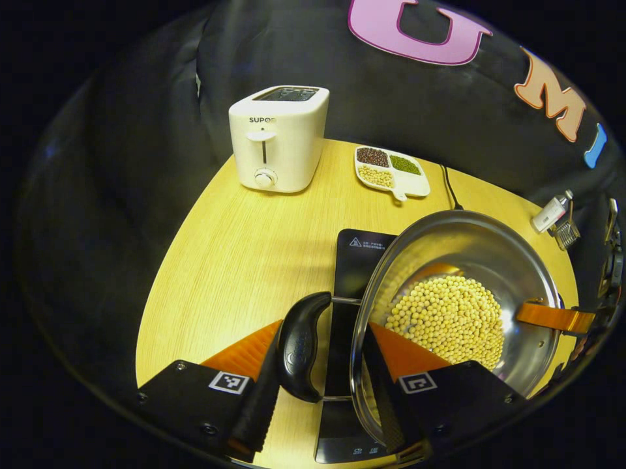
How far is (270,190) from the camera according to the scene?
318mm

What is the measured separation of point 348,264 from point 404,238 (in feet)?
0.246

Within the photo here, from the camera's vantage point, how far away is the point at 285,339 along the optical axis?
104 millimetres

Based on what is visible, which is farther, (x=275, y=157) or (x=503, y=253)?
(x=275, y=157)

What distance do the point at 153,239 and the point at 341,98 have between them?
588mm

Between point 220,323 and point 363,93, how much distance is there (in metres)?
0.505

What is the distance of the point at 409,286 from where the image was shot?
0.616 ft

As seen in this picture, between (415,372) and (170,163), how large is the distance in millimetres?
590

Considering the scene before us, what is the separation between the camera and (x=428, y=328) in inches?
6.42

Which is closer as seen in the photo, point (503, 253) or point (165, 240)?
point (503, 253)

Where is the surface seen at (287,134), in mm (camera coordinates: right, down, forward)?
(-34, -142, 233)

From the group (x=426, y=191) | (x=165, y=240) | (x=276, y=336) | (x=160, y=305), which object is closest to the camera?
(x=276, y=336)

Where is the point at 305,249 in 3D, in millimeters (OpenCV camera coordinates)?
(-10, 23, 269)

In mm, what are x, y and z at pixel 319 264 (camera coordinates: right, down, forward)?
(8, 42, 258)

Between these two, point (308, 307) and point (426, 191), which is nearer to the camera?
point (308, 307)

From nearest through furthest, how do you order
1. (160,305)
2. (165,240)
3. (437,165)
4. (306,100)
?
(160,305), (306,100), (437,165), (165,240)

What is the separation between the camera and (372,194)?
0.341m

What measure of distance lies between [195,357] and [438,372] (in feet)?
0.782

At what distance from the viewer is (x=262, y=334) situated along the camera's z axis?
4.54 inches

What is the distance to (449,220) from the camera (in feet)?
0.525

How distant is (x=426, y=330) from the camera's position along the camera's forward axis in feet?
0.532

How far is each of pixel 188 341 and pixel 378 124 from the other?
546mm

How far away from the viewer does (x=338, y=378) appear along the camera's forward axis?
0.454 feet
